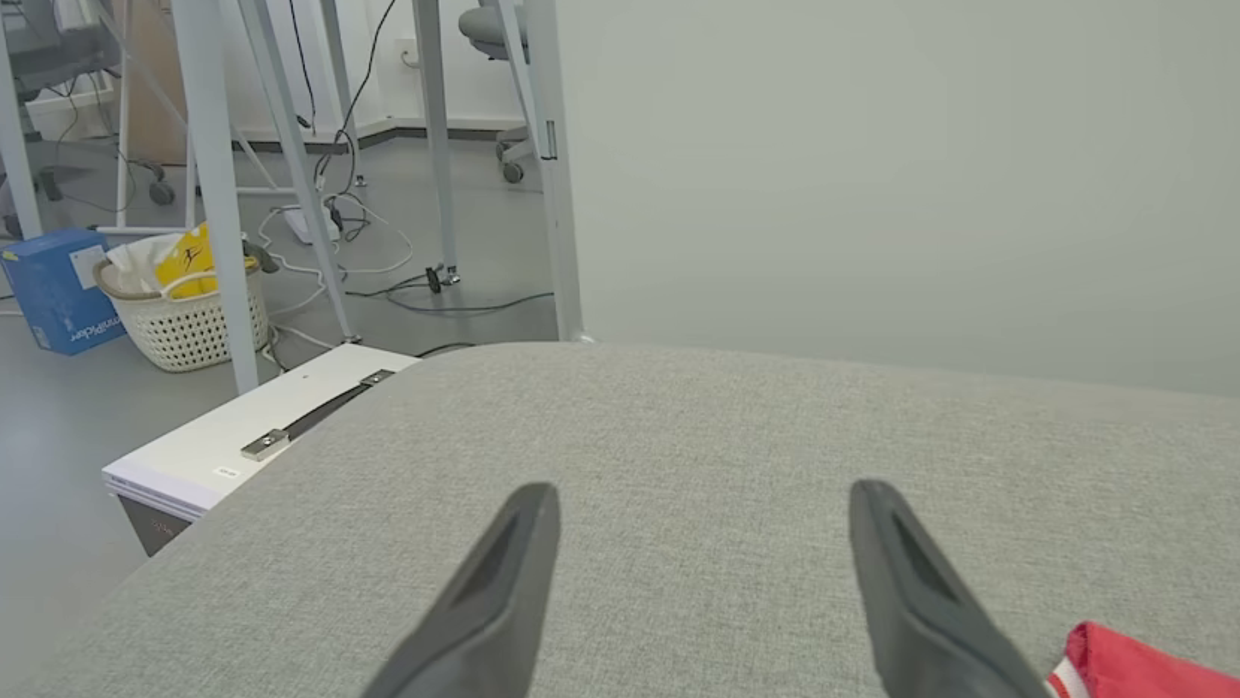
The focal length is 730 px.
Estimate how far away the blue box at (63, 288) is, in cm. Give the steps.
Physical span ≈ 22.8 cm
Endpoints: (46, 233), (82, 351)
Span in the image = sqrt((82 - 46)^2 + (351 - 233)^2) = 123 px
Depth = focal length * physical span / span in the image = 730 * 22.8 / 123 = 135.3 cm
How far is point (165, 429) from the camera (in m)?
1.22
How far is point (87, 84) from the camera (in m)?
2.32
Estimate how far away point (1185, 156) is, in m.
0.54
